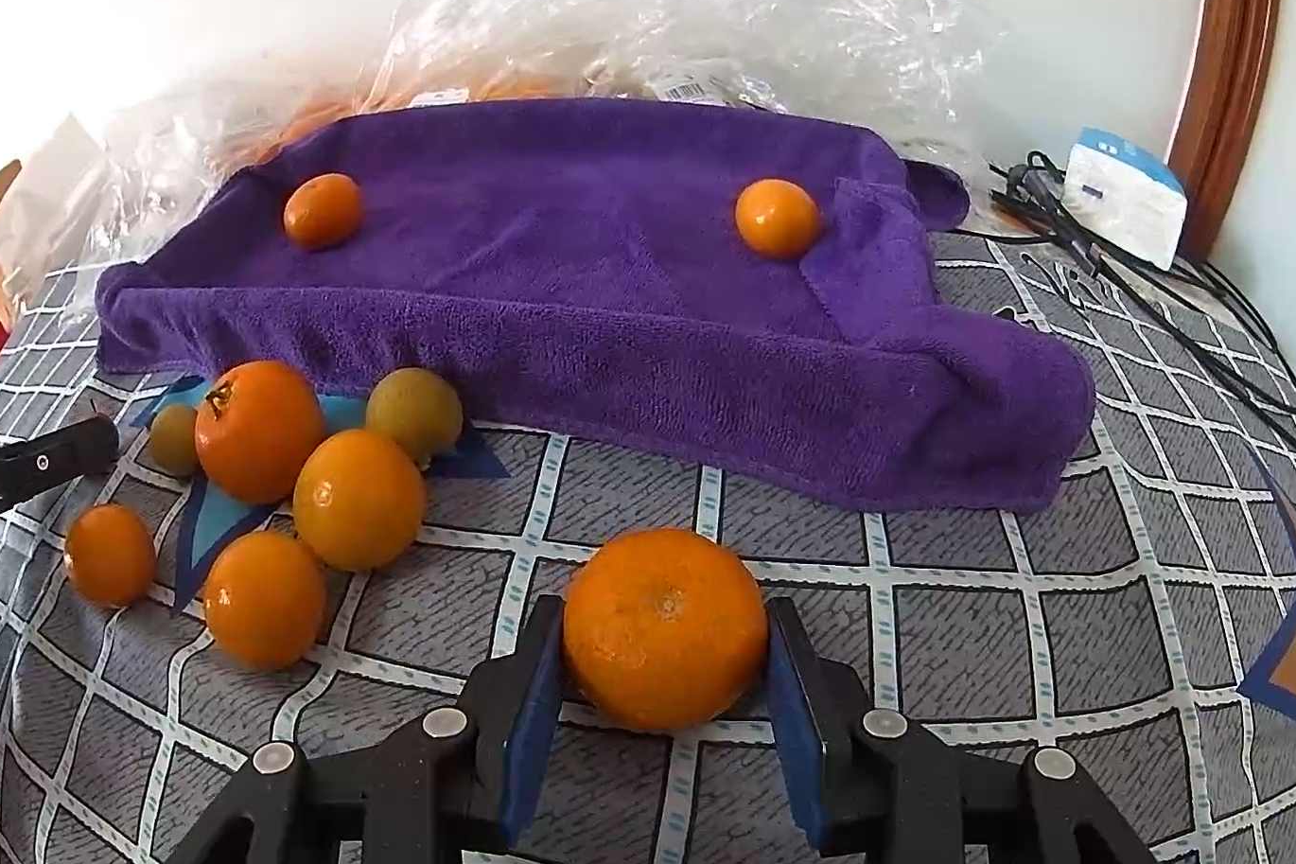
Q1. Looking at the gripper camera image, is the large orange mandarin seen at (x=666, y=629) narrower than 0.087 m? Return a boolean.
A1. true

Q2. Should the purple fleece towel seen at (x=556, y=257) go down or up in the frame in order to reach the large orange mandarin?
A2. down

Q3. which direction in depth does the purple fleece towel seen at (x=556, y=257) travel to get to the large orange mandarin: farther from the camera or closer to it?
A3. closer

